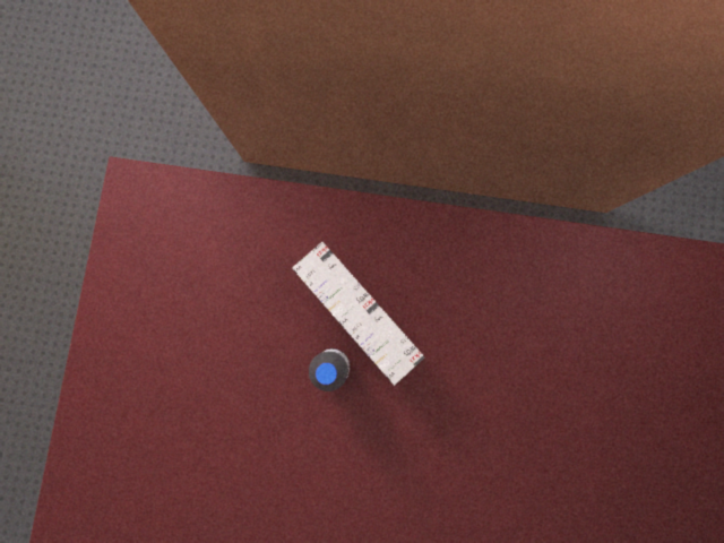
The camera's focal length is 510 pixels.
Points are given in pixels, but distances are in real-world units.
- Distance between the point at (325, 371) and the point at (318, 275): 152 mm
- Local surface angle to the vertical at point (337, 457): 90°
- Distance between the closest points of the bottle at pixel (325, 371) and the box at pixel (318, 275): 32 mm
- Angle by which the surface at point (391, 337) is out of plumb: 90°
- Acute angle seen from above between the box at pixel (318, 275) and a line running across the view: 49°
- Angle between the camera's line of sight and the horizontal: 84°
